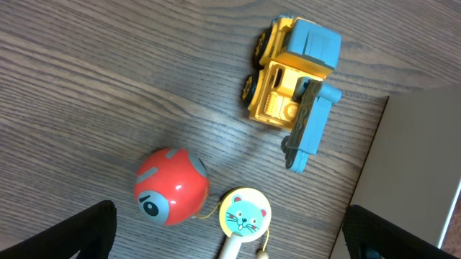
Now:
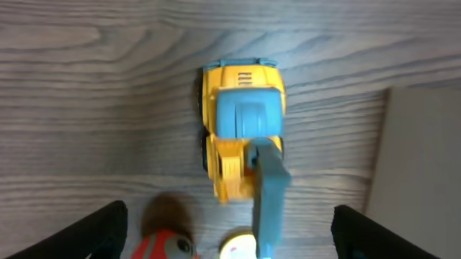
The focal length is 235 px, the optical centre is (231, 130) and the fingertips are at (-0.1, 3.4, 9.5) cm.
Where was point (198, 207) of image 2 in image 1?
[216, 147]
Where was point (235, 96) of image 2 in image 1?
[310, 25]
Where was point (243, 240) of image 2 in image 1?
[249, 192]
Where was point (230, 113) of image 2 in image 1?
[304, 35]
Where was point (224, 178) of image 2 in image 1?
[280, 87]
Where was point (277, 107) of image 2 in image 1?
[338, 47]
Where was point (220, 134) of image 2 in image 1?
[290, 47]
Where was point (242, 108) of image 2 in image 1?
[313, 36]
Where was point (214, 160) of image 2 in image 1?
[267, 81]
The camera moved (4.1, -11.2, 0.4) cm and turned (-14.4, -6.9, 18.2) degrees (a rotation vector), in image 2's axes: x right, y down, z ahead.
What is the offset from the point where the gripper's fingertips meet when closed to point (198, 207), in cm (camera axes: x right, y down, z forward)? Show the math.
Same point in image 1: (216, 147)
Lens distortion: small
With the camera's turn undone = (216, 147) rotated by (14.4, 6.9, -18.2) degrees = (241, 88)
Shift in y = 88 − 207 = -119 px
Pixels from centre = 88 − 130 = -42 px
Depth = (focal length × move down − pixels from centre × move ahead) ÷ shift = (235 × (-11.2) − (-42) × 0.4) ÷ (-119) = (-2632 − (-16.8)) ÷ (-119) = -2615.2 ÷ (-119) = 22.0 cm
Right of the camera = (x − centre x) × depth ÷ focal length = (198 − 231) × 22.0 ÷ 235 = -3.1 cm
Down from the camera = (y − centre y) × depth ÷ focal length = (207 − 130) × 22.0 ÷ 235 = 7.2 cm
From the fingertips = (right, down, depth) − fingertips = (-3.1, 7.2, 22.0) − (-0.1, 3.4, 9.5) = (-3.0, 3.8, 12.5) cm
Between the fingers? no
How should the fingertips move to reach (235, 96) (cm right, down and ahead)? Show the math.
Same point in image 1: (310, 25)
Lens distortion: small
With the camera's turn undone = (310, 25) rotated by (14.4, 6.9, -18.2) degrees = (304, -94)
Shift in y = -94 − 96 = -190 px
Pixels from centre = -94 − 130 = -224 px
Depth = (focal length × move down − pixels from centre × move ahead) ÷ shift = (235 × (-11.2) − (-224) × 0.4) ÷ (-190) = (-2632 − (-89.6)) ÷ (-190) = -2542.4 ÷ (-190) = 13.4 cm
Right of the camera = (x − centre x) × depth ÷ focal length = (235 − 231) × 13.4 ÷ 235 = 0.2 cm
Down from the camera = (y − centre y) × depth ÷ focal length = (96 − 130) × 13.4 ÷ 235 = -1.9 cm
From the fingertips = (right, down, depth) − fingertips = (0.2, -1.9, 13.4) − (-0.1, 3.4, 9.5) = (0.3, -5.3, 3.9) cm
Between the fingers? no
